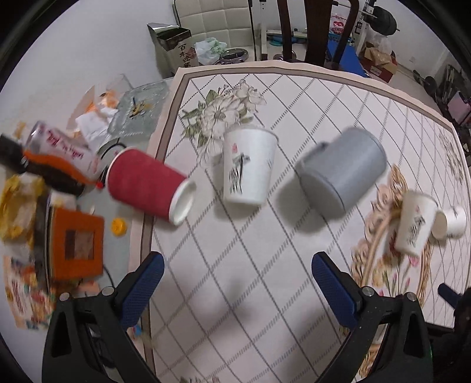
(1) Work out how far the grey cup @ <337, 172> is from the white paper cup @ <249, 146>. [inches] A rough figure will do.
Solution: 4 in
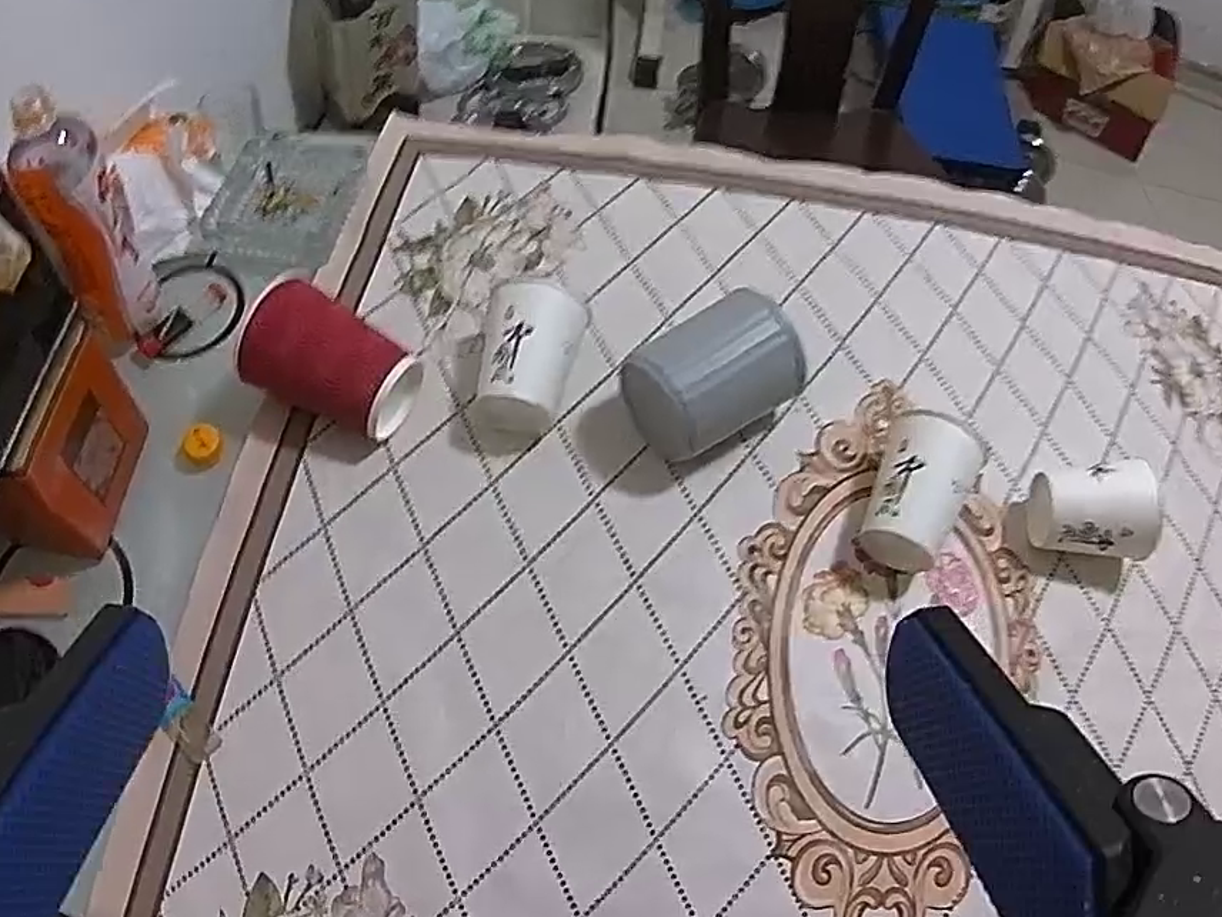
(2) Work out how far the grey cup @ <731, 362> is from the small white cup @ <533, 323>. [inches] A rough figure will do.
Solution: 5 in
